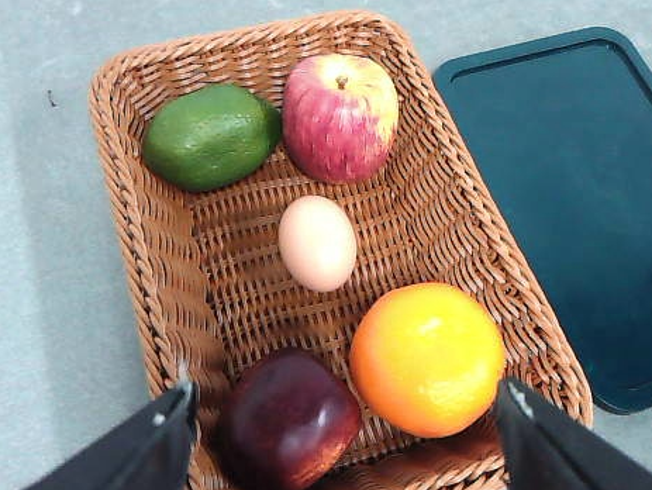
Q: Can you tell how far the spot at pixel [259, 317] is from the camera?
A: 37.6 cm.
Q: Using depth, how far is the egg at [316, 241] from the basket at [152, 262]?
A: 8.6 cm.
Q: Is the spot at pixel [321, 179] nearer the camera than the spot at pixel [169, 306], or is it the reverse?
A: The spot at pixel [169, 306].
